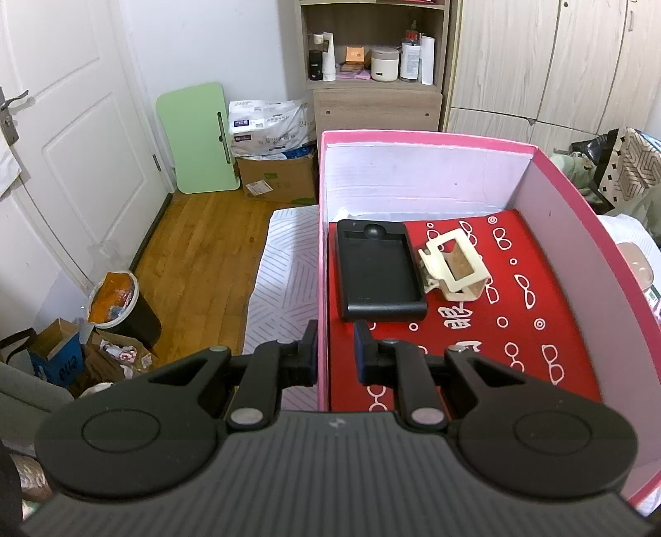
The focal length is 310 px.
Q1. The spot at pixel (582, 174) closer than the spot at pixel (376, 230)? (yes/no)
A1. no

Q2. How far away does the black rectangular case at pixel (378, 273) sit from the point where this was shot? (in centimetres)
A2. 23.2 centimeters

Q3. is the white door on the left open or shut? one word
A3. shut

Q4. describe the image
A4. A black two-jawed gripper points into a pink-edged box holding a black rectangular case and a cream plastic piece on a red patterned surface, in a room with a wood floor, a white door and cabinets.

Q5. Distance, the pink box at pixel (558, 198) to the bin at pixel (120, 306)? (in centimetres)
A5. 107.2 centimeters

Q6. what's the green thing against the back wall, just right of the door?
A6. a light green folding table or board

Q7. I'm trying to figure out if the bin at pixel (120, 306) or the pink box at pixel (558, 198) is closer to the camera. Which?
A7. the pink box

